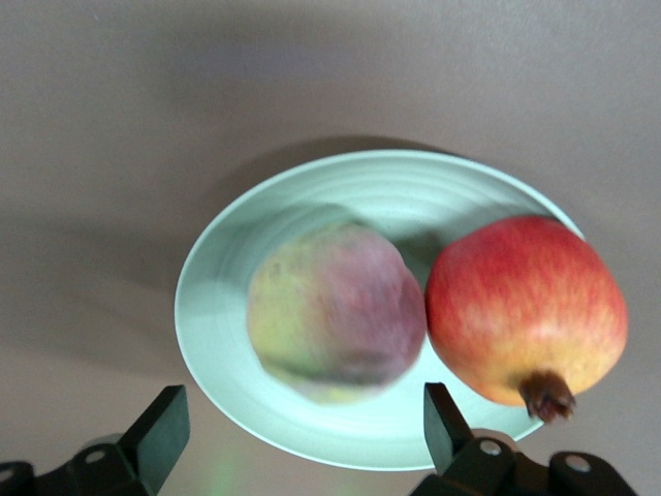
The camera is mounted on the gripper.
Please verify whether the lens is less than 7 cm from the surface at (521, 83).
Nope

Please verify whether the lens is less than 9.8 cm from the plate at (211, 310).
Nope

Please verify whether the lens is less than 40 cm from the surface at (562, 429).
Yep

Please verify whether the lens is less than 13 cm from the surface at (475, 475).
Yep

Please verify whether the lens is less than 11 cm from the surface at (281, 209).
Nope

